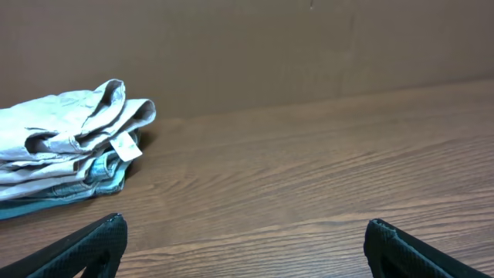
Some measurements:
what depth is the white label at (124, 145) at 403mm
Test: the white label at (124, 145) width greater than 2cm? yes
